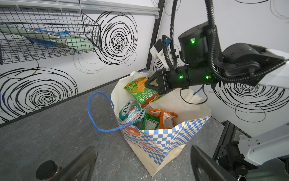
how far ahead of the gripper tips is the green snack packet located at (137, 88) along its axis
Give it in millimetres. About 277 mm, forward only.
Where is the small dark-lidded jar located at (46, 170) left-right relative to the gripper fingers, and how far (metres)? Something like 0.268 m left.
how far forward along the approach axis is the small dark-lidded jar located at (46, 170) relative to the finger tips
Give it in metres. 0.102 m along the approach axis.
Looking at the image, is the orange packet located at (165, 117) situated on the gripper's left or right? It's right for the orange packet located at (165, 117).
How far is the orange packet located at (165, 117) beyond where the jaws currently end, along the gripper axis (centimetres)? 28.2 cm.
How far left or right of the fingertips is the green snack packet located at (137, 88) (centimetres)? 1.8 cm left, more or less.
